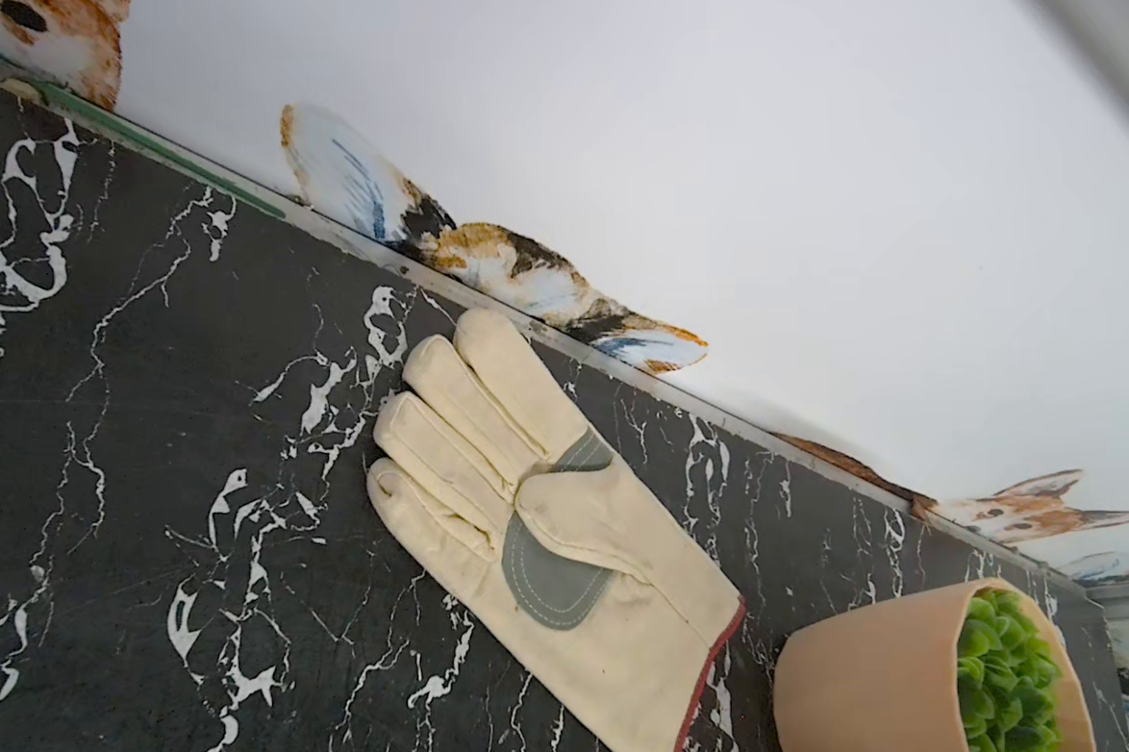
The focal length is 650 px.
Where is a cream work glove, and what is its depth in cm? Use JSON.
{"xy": [505, 493], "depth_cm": 34.5}
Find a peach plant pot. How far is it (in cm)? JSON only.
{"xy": [864, 697], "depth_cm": 35.3}
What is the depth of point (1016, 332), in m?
0.384
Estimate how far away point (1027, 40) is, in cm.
24.4
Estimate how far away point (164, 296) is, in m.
0.295
